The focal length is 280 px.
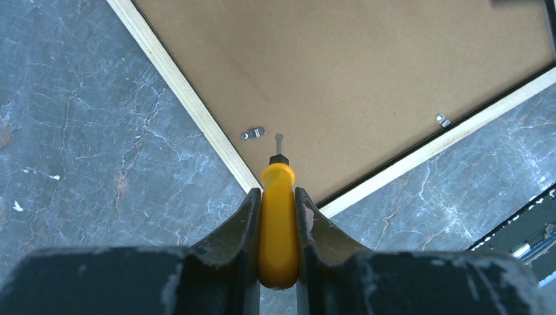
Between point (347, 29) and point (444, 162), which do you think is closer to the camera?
point (347, 29)

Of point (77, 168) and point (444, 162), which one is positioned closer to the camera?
point (77, 168)

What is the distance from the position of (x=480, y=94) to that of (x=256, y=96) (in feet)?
0.719

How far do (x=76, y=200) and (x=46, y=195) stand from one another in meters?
0.025

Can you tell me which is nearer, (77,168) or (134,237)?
(77,168)

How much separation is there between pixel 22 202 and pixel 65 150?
0.068 metres

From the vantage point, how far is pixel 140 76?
242 mm

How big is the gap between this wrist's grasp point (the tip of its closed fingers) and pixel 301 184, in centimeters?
13.5

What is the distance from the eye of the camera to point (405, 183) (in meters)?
0.307

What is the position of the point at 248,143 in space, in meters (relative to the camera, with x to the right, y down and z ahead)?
(-0.031, -0.014, 0.264)

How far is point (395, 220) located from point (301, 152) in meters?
0.143

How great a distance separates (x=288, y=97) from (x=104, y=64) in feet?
0.516

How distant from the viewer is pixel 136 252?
0.114ft

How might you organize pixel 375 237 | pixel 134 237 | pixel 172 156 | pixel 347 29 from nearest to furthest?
pixel 347 29 → pixel 172 156 → pixel 134 237 → pixel 375 237

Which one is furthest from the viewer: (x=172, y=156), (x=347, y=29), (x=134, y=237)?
(x=134, y=237)

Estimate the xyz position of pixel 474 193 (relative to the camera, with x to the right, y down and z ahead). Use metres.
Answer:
(0.220, 0.040, 0.323)

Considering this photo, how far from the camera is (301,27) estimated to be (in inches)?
9.39

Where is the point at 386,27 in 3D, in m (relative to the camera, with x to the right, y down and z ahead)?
(0.091, -0.114, 0.246)

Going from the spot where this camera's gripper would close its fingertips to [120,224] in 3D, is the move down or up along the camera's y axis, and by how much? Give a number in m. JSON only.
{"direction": "down", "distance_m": 0.047}

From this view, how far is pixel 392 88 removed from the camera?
263mm

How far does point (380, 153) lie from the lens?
281 mm

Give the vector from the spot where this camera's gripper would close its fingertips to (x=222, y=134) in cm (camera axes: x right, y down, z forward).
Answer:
(-5.0, -3.9, 9.7)

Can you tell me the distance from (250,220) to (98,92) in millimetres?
221

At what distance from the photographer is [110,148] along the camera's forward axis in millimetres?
257

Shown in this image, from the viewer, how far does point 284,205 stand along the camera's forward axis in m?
0.114

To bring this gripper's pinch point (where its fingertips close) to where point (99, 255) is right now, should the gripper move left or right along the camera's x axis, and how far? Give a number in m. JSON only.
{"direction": "left", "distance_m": 0.020}

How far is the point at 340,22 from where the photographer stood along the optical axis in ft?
0.789
